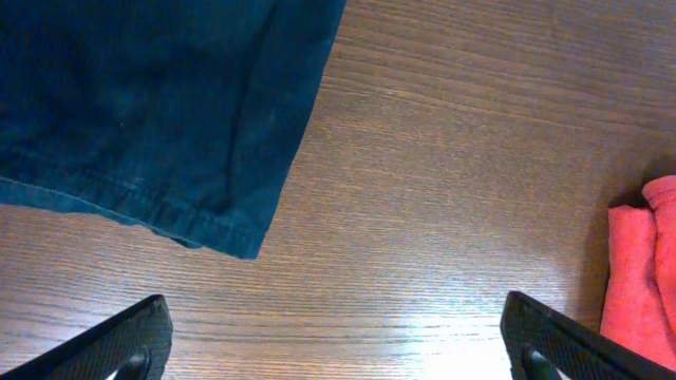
In the wrist camera image, what side-to-side and up-down translation aligns the tool tip with the navy garment located at 158,89?
[A] left: 6.9 centimeters; down: 5.0 centimeters
[B] right: 6.9 centimeters; up: 5.0 centimeters
[C] right: 6.9 centimeters; down: 5.0 centimeters
[D] left: 6.9 centimeters; up: 5.0 centimeters

D

Distance from the jaw tips to the navy garment located at 158,89 along the approach axis?
[A] 9.7 centimeters
[B] 6.5 centimeters
[C] 14.4 centimeters

B

